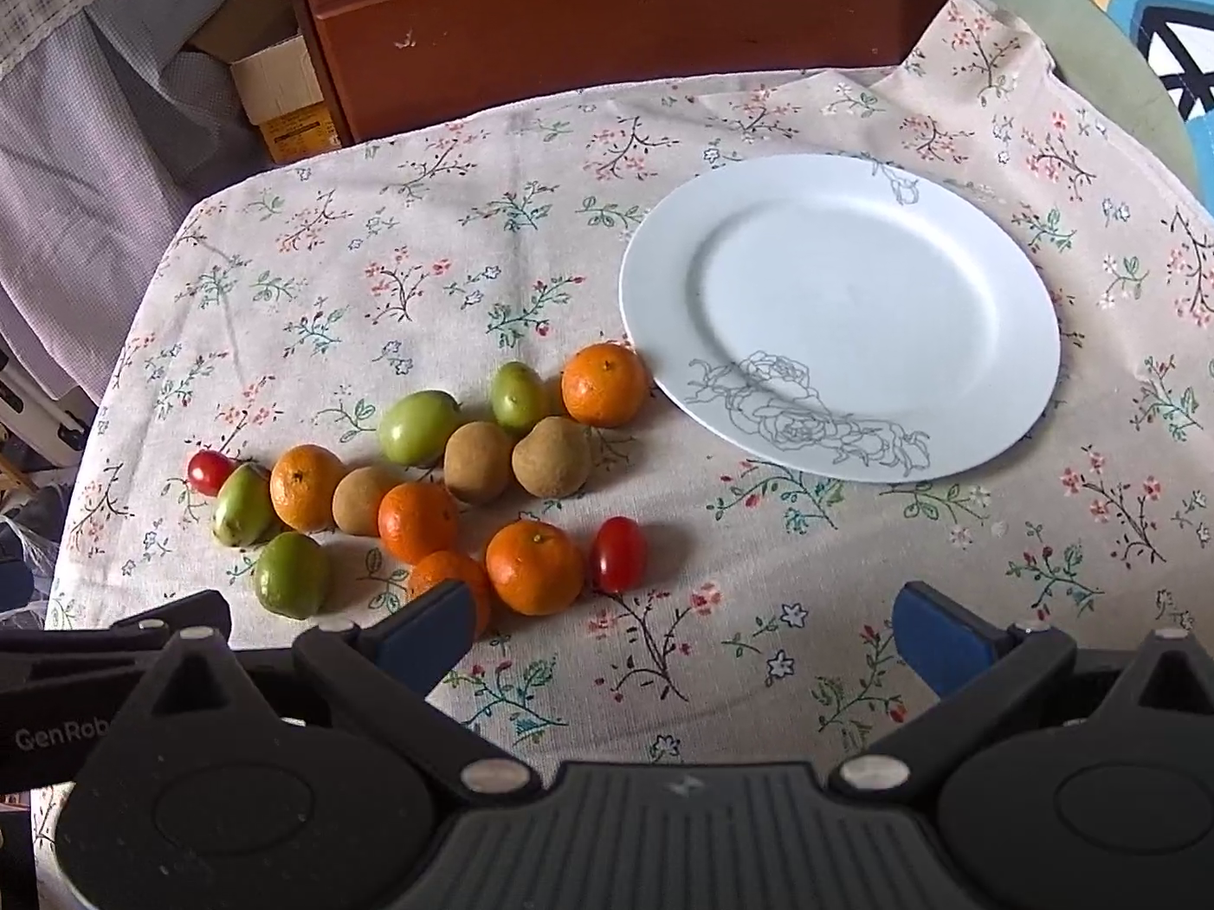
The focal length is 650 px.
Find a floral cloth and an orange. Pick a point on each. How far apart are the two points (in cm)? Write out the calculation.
Floral cloth: at (1126, 460), depth: about 24.0 cm
Orange: at (604, 384), depth: about 24.0 cm
Gap in the image plane: about 23.0 cm
Depth gap = 24.0 - 24.0 = 0.0 cm
Straight-line distance = sqrt(gap in the image plane^2 + depth gap^2) = sqrt(23.0^2 + 0.0^2) = 23.0 cm
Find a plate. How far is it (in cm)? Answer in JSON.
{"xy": [997, 304], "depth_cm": 27.5}
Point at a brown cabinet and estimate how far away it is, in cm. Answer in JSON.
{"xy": [642, 1], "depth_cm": 33.9}
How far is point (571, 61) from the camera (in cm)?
37.1
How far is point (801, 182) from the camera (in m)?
0.326
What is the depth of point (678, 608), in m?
0.214
